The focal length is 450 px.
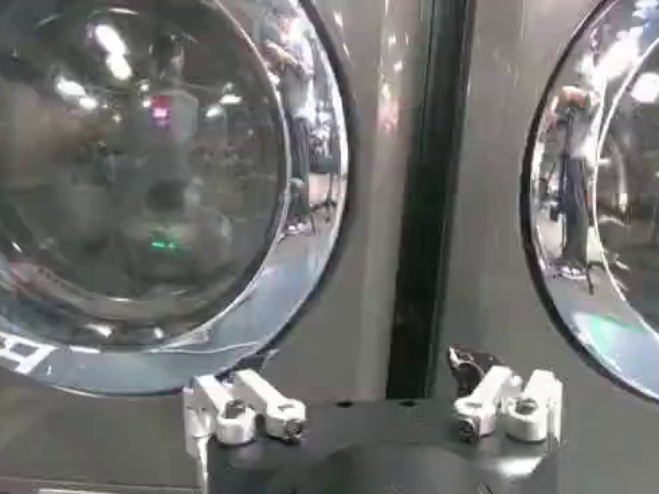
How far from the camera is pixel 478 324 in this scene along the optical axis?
1.839ft

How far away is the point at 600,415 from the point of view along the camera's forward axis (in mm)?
572

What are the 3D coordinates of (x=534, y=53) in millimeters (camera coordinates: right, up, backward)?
(242, 228, -514)

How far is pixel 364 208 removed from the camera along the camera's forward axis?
56.7cm

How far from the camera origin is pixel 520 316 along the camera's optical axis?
1.837 feet

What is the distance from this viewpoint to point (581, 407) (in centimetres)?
57.2

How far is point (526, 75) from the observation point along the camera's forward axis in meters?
0.52

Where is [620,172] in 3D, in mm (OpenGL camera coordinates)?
(380, 97, -562)

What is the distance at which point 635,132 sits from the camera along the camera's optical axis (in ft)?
1.82

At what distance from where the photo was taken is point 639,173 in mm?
562

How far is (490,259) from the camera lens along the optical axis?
555 millimetres
